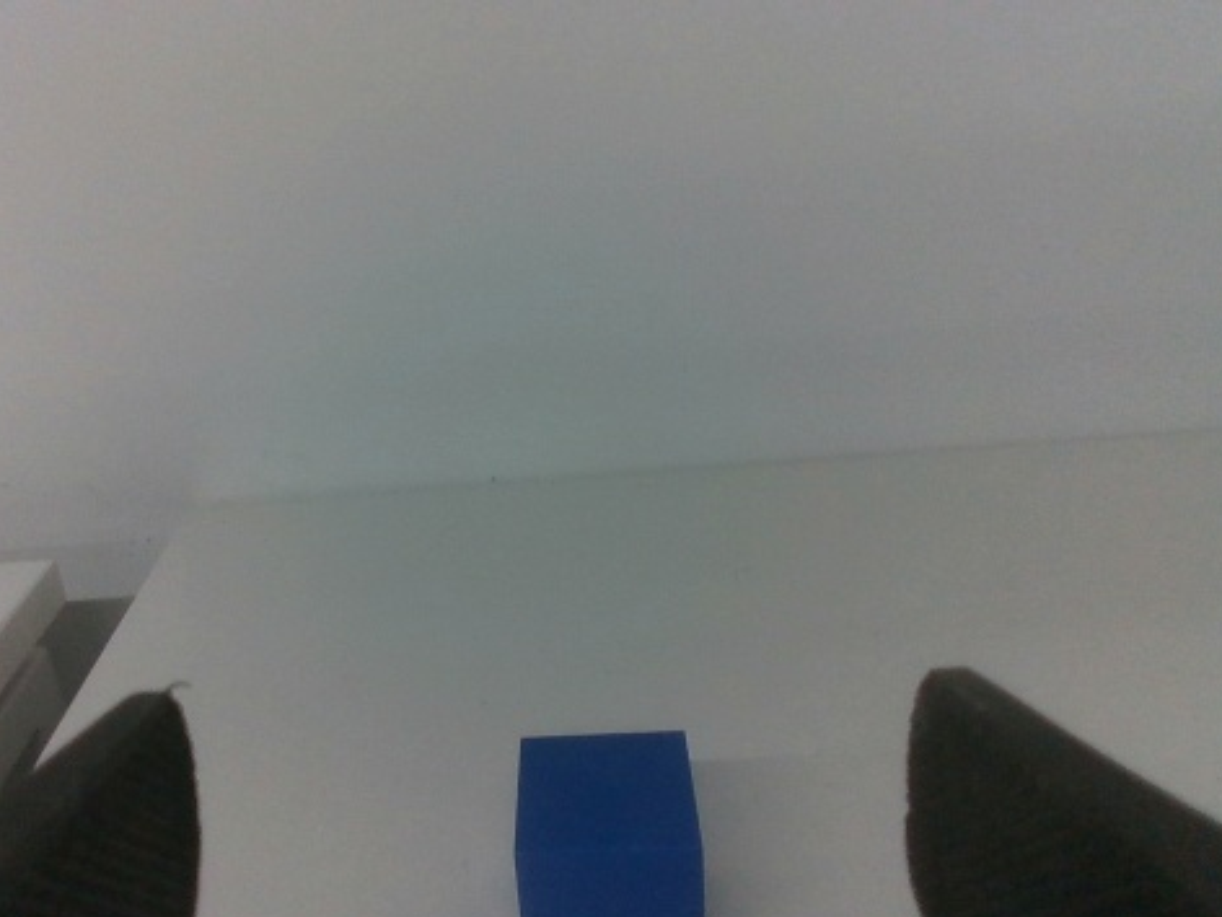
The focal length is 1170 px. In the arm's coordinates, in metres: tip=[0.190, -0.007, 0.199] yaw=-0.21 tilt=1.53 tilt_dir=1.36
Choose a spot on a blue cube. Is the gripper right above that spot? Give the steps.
Blue cube: pixel (607, 850)
Spot straight below the gripper: below the picture
Offset right in the picture ≈ 0.012 m
Offset up in the picture ≈ 0.150 m
Picture right, in the arm's axes = (cos(yaw), sin(yaw)) = (cos(-0.21), sin(-0.21)) = (0.978, -0.208)
Picture up, in the arm's axes = (-sin(yaw), cos(yaw)) = (0.208, 0.978)
Move = offset right * picture right + offset up * picture up = 0.012 * (0.978, -0.208) + 0.150 * (0.208, 0.978) = (0.043, 0.144) m
Goal = tip + move = (0.190, -0.007) + (0.043, 0.144) = (0.233, 0.137) m
Length of the move = sqrt(0.043^2 + 0.144^2) = 0.150 m
Lined up (within 0.02 m)? 0.150 >= 0.02, so no
